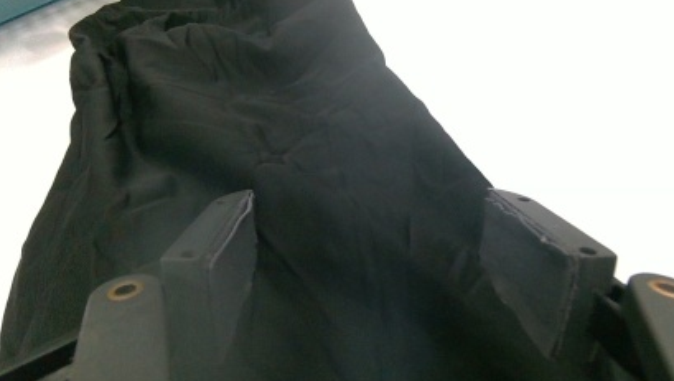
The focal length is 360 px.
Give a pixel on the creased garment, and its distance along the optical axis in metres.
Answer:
(276, 117), 0.203 metres

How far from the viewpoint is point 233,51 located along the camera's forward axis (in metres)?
0.237

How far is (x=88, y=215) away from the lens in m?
0.170

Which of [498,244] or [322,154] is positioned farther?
[322,154]

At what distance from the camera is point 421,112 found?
7.70 inches

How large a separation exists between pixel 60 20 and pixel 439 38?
323mm

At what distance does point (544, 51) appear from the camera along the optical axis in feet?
0.739

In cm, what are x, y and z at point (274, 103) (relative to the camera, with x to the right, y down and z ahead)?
(-3.7, -5.1, 21.1)

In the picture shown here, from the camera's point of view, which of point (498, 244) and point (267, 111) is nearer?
point (498, 244)

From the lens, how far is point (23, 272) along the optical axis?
0.505ft

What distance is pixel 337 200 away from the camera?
0.168m

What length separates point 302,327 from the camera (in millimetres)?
120

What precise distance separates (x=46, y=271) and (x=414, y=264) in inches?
6.16

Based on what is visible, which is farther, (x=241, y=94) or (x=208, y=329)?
(x=241, y=94)

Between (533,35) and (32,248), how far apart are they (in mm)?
309

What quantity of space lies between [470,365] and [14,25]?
1.413 ft

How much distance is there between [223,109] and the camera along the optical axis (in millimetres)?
210

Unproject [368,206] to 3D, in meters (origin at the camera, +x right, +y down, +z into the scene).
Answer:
(0.014, 0.008, 0.166)
